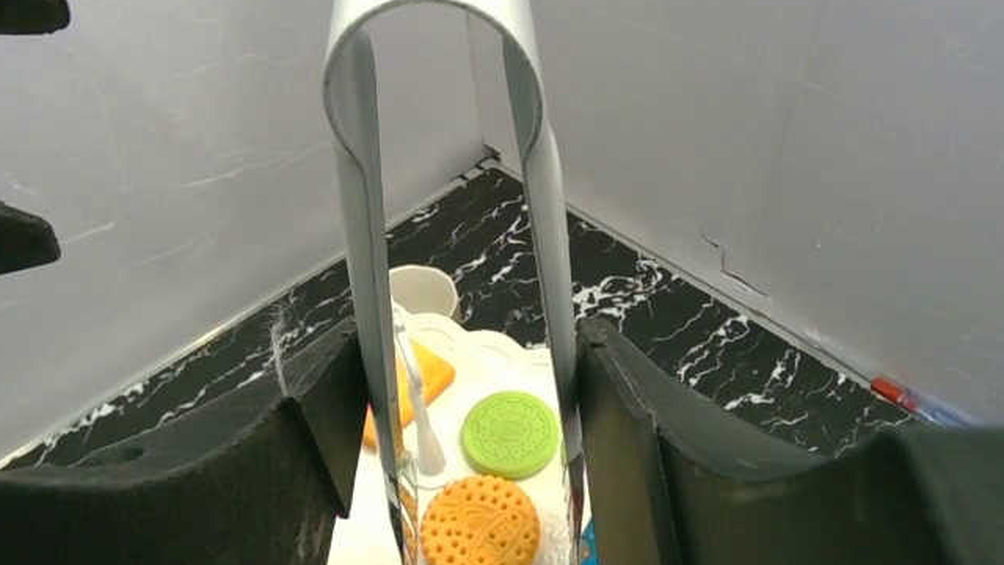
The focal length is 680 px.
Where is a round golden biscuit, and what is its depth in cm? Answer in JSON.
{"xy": [480, 518], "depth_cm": 27.5}
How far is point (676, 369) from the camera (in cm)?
64.2
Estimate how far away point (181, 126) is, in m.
0.635
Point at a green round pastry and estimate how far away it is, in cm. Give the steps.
Position in the image: (509, 432)
Endpoints: (510, 391), (510, 477)
Apparent size = 477 - 391 = 86 px
Real size ≈ 4.1 cm
Depth = focal length × real size / apparent size = 680 × 4.1 / 86 = 32.4 cm
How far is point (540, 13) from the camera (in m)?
0.738
